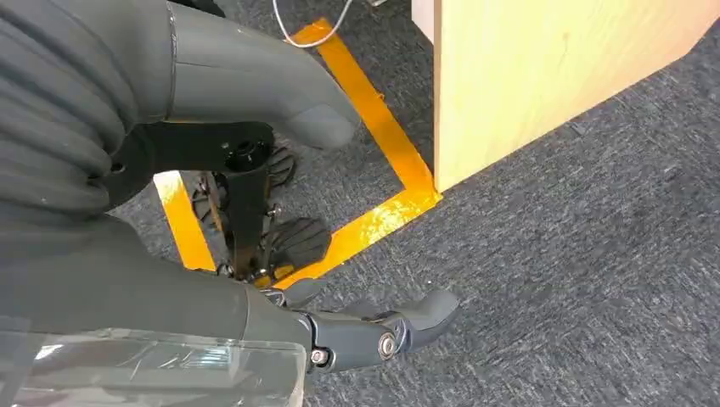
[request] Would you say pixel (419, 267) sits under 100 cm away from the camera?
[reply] yes
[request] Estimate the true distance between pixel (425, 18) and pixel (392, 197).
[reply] I'd say 44.3 cm.
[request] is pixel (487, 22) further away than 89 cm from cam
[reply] no
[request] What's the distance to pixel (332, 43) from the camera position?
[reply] I'd say 92.3 cm.
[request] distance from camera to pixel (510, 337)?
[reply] Depth: 62.8 cm.
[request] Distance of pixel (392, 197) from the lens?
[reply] Depth: 75.1 cm.
